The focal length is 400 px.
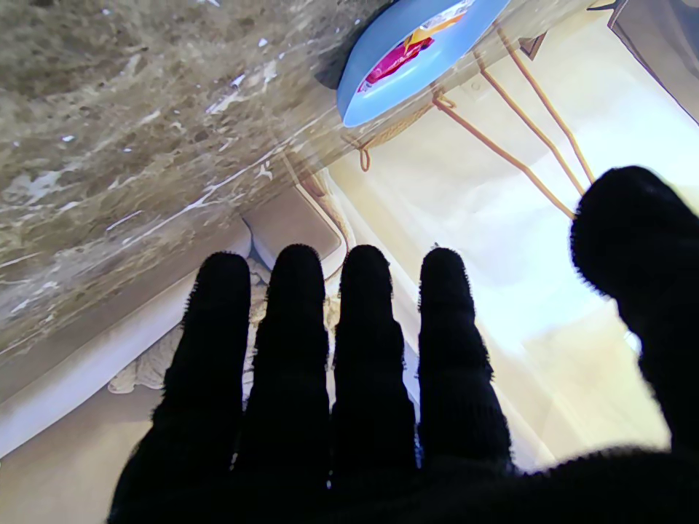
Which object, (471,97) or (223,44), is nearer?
(223,44)

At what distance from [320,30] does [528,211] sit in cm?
47.7

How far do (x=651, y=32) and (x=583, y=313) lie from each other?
1.983ft

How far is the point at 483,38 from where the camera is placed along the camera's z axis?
43.1 centimetres

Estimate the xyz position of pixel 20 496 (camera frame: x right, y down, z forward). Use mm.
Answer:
(-363, 259, 437)

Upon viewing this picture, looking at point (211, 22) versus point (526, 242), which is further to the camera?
point (526, 242)

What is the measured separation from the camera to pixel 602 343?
22.21 inches

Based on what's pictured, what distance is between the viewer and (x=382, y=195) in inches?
22.32

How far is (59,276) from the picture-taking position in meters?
0.293

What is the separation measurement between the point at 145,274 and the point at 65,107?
353 millimetres

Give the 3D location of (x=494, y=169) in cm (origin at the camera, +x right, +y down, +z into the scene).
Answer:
(21.6, -13.8, 59.1)

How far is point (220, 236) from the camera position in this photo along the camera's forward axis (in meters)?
0.507

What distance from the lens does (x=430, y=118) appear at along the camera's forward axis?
1.963ft

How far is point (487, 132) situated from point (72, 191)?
56.2cm

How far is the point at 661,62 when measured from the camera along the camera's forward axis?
28.89 inches

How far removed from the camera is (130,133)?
182mm

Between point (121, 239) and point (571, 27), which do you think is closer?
point (121, 239)

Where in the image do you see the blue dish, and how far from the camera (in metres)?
[453, 39], 0.305 metres
